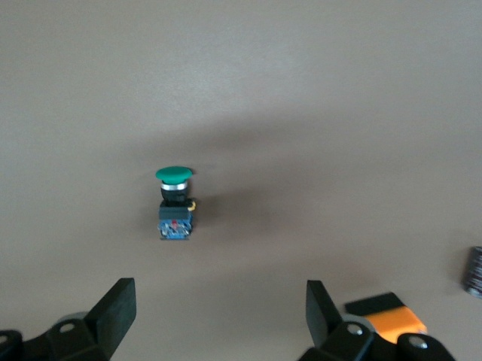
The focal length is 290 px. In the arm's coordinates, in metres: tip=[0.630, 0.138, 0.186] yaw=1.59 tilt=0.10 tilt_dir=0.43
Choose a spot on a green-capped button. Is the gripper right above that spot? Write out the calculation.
Green-capped button: pixel (171, 174)
Where the gripper would land: (225, 198)
Offset right in the image ≈ -0.058 m
Offset up in the image ≈ 0.036 m
Image right, in the arm's axes = (cos(yaw), sin(yaw)) = (cos(1.59), sin(1.59)) = (-0.019, 1.000)
Image up, in the arm's axes = (-sin(yaw), cos(yaw)) = (-1.000, -0.019)
Move = offset right · image right + offset up · image up = -0.058 · (-0.019, 1.000) + 0.036 · (-1.000, -0.019) = (-0.035, -0.059) m
New position = tip + move = (0.630, 0.138) + (-0.035, -0.059) = (0.595, 0.079) m
Length of the move = √((-0.035)² + (-0.059)²) = 0.069 m
Lined up (within 0.02 m)? 0.069 ≥ 0.02, so no
